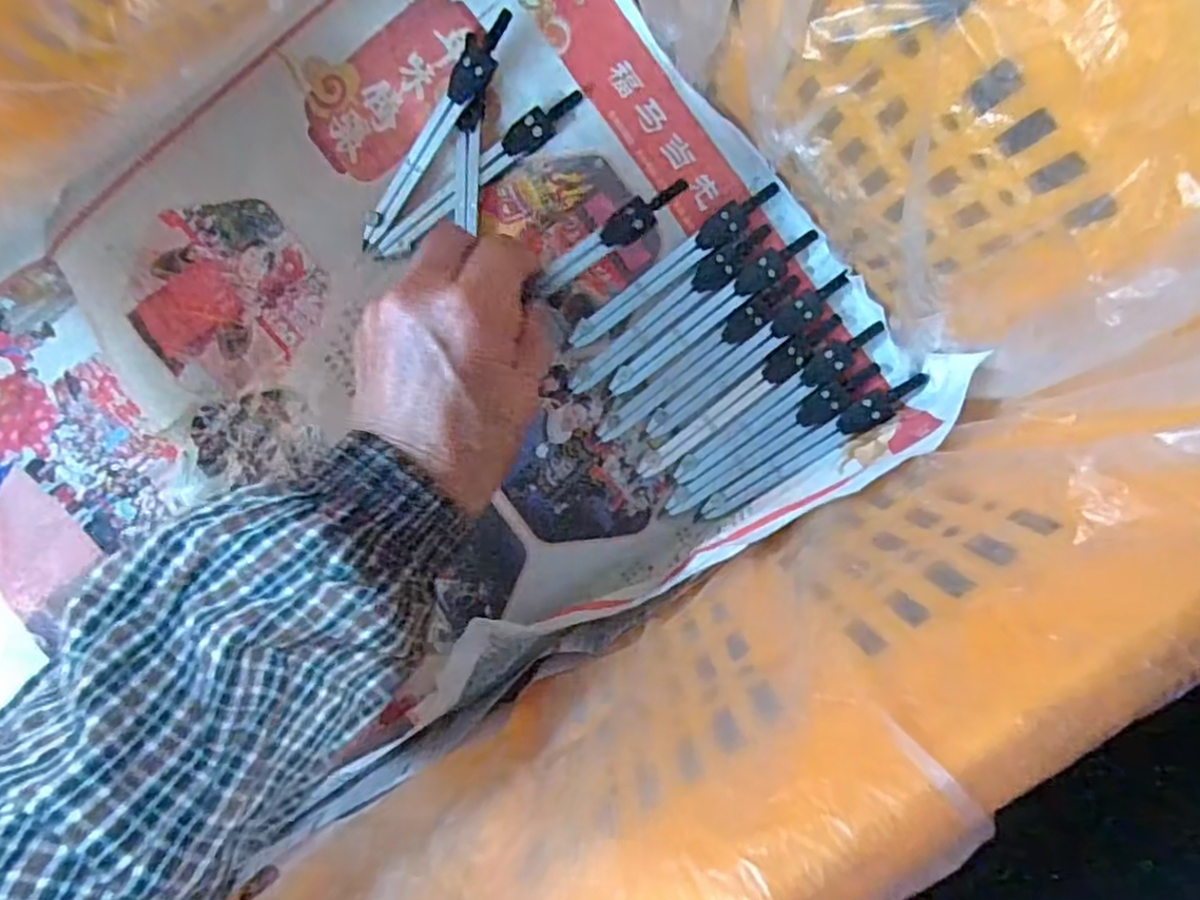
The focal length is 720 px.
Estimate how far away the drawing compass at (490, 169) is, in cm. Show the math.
Edge pixels: (379, 259), (579, 90)
True size ≈ 11.7 cm
Size in the image = √((579 - 379)² + (259 - 90)²) = 262 px
Depth = focal length · true size / size in the image = 720 · 11.7 / 262 = 32.2 cm
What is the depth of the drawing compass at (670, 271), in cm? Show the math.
Edge pixels: (570, 344), (778, 183)
True size ≈ 11.7 cm
Size in the image = √((778 - 570)² + (344 - 183)²) = 263 px
Depth = focal length · true size / size in the image = 720 · 11.7 / 263 = 32.0 cm
